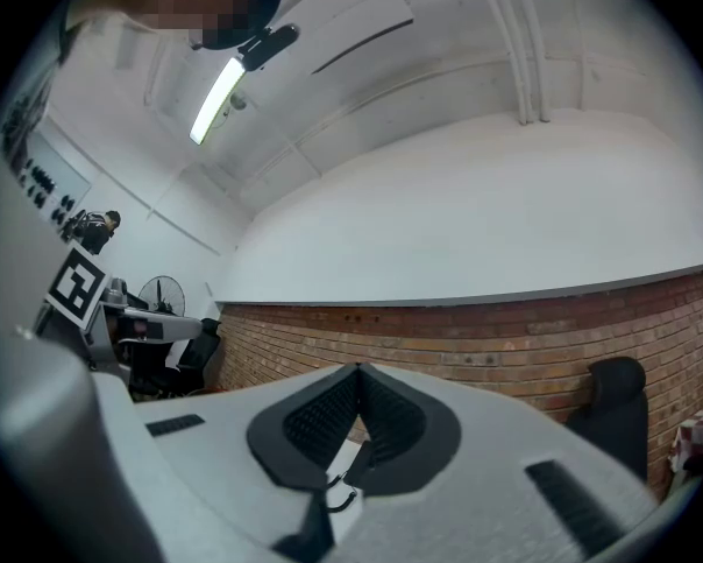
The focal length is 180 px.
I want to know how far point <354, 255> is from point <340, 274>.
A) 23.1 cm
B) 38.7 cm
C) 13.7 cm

C

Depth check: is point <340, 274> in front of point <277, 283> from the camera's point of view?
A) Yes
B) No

A

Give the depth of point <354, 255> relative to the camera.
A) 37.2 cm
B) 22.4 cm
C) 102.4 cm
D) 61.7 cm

C

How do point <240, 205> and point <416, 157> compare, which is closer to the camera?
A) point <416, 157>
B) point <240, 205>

A

